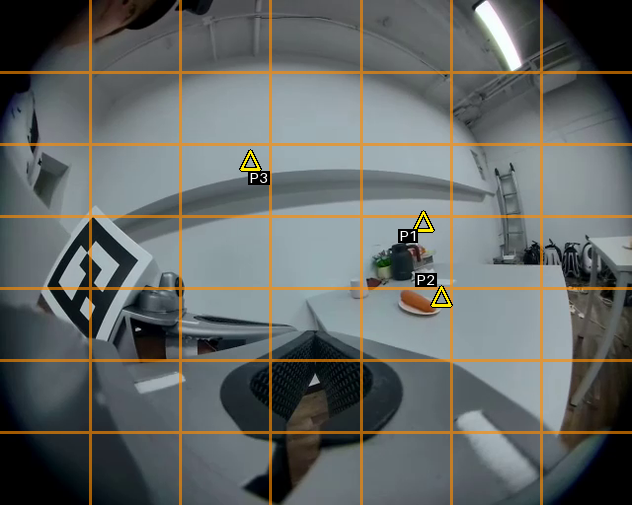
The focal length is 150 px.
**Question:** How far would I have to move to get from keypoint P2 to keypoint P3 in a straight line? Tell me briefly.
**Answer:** That's roughly 111.0 cm.

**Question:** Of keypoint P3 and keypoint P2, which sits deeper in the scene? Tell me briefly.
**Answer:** I'd go with keypoint P3.

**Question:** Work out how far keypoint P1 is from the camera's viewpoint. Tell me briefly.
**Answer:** Maybe 118.5 cm.

